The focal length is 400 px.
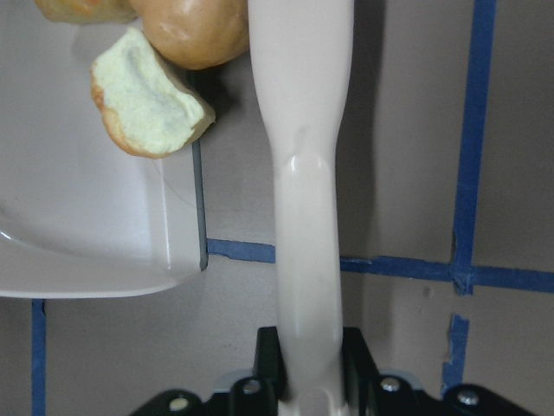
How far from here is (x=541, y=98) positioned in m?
0.188

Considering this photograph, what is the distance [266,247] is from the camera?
21.7cm

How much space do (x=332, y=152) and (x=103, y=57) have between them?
122 millimetres

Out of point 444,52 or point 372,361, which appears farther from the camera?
point 444,52

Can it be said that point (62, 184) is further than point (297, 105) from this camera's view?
Yes

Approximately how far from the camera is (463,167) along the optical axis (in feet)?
0.645

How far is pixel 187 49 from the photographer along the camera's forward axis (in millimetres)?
178

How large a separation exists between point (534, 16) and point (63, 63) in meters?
0.246

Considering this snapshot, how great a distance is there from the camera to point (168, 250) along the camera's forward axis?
0.226m

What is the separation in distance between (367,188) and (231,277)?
8.8 centimetres

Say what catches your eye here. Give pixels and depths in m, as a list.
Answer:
- brush handle (304, 172): 0.140 m
- pale chunk (148, 100): 0.187 m

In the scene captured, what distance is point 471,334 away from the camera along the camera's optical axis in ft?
0.662

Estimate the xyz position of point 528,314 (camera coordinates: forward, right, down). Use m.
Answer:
(0.196, 0.122, 0.052)

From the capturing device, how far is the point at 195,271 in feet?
0.737

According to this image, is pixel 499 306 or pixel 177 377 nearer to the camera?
pixel 499 306

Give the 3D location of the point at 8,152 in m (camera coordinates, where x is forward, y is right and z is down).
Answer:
(0.240, -0.162, -0.034)

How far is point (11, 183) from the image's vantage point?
9.50 inches

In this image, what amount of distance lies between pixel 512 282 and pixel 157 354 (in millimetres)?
194
